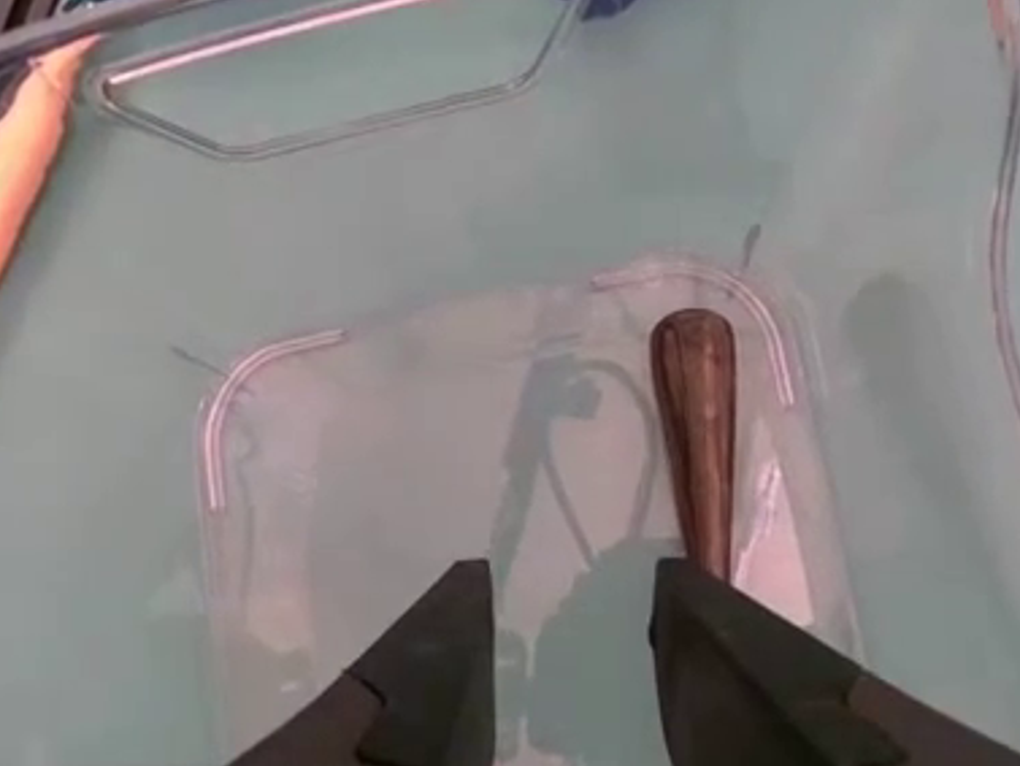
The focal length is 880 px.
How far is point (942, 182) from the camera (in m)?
0.20
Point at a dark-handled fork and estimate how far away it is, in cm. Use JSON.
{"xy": [702, 431], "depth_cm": 20.1}
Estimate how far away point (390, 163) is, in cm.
22.9
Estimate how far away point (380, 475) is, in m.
0.22
